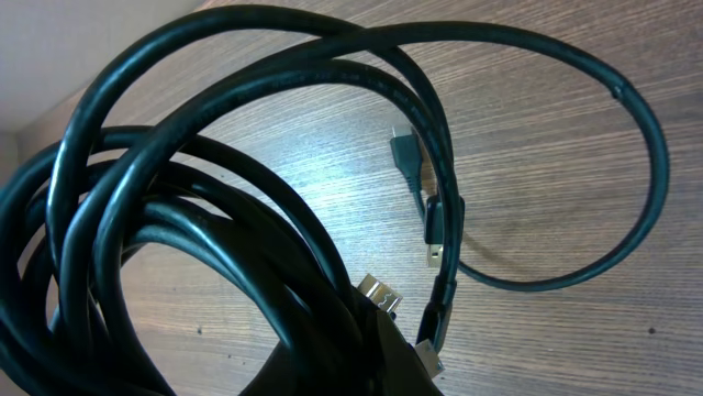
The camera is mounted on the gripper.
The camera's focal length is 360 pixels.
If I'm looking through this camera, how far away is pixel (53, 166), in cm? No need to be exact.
8 cm
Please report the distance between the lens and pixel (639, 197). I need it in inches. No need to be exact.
8 in
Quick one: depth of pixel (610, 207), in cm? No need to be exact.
21 cm
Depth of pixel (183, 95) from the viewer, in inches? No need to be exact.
17 in
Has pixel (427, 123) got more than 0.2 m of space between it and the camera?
No
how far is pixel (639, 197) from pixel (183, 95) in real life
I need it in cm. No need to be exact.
45 cm
